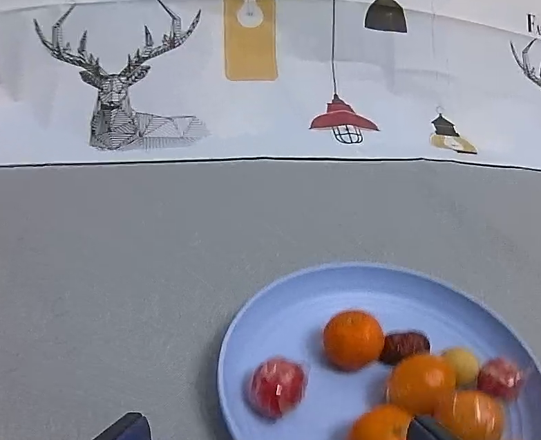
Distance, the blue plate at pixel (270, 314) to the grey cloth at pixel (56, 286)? 6.0 inches
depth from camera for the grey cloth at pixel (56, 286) 13.2 inches
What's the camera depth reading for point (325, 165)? 20.2 inches
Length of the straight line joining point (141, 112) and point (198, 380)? 13.7 inches
